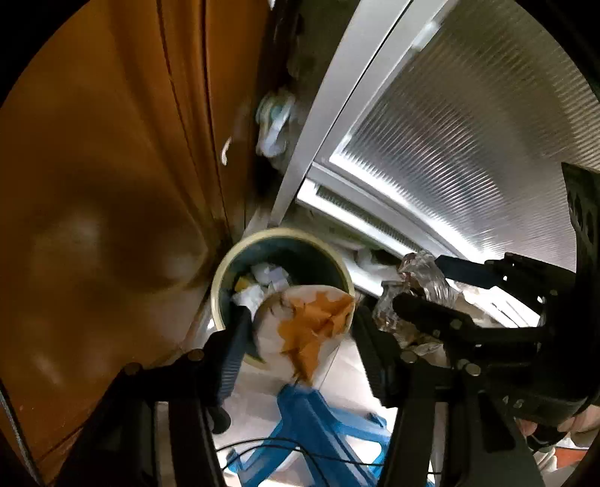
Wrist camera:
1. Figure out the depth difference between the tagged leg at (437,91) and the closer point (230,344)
I can't see the tagged leg here.
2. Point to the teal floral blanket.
This image doesn't seem to have a teal floral blanket in it.
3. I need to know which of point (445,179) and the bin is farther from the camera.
the bin
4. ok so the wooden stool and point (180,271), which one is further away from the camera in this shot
This photo doesn't show any wooden stool.
